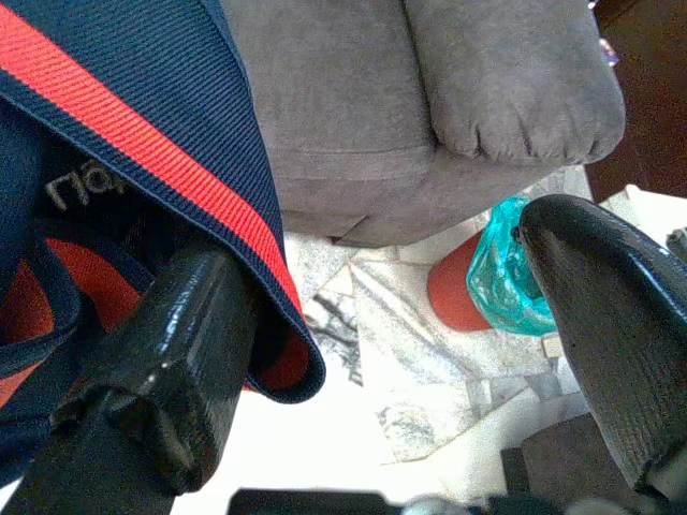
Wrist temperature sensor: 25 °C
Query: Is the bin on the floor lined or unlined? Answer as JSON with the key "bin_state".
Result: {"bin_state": "lined"}
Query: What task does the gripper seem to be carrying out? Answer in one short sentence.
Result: It seems to be handling a piece of dark navy fabric with a red stripe.
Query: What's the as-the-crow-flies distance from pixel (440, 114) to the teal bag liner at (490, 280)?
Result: 0.368 meters.
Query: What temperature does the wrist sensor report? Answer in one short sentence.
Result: The wrist sensor reports 25 °C.
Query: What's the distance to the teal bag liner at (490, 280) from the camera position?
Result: 0.834 meters.
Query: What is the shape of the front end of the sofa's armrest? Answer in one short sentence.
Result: The front end of the armrest is rounded.
